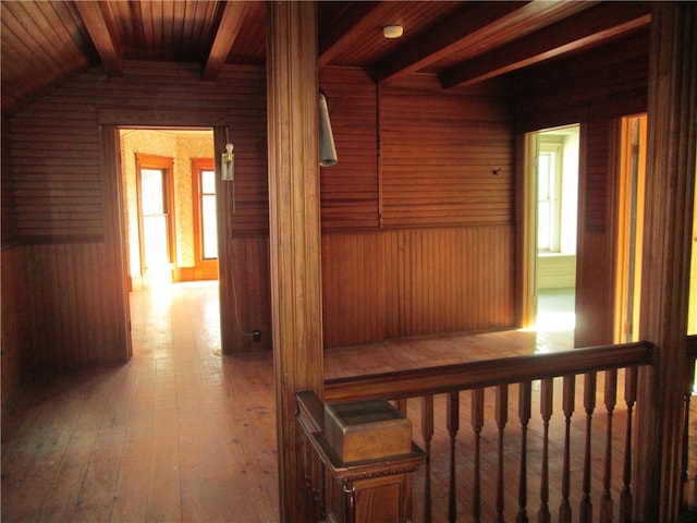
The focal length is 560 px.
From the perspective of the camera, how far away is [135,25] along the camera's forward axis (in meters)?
4.15

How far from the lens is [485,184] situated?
20.2ft

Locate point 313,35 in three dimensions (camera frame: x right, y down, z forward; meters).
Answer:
(-0.12, -0.77, 1.90)

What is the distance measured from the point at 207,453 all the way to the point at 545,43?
12.8 feet

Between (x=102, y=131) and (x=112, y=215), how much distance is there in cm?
75

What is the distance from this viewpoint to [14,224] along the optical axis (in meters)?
4.67

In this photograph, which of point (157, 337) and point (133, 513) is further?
point (157, 337)

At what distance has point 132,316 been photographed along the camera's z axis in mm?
7164

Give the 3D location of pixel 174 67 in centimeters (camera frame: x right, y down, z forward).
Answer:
(-160, -179, 512)

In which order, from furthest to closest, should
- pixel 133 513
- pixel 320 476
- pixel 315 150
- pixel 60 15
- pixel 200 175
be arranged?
pixel 200 175
pixel 60 15
pixel 133 513
pixel 315 150
pixel 320 476

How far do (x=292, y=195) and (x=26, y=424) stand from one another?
3.02 metres

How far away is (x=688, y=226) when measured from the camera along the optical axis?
7.27ft

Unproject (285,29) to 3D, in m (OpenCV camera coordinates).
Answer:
(-0.21, -0.77, 1.86)

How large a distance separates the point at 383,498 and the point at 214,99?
4756mm

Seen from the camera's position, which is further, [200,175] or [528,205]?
[200,175]

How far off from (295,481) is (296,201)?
1.02 metres

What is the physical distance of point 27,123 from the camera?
4.72m

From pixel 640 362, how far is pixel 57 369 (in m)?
4.70

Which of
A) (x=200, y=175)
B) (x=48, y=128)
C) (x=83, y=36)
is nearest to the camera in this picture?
(x=83, y=36)

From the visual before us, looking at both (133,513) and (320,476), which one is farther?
(133,513)

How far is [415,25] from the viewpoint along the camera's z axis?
4.26 meters

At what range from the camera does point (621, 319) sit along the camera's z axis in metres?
5.00

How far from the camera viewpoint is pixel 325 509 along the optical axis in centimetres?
157
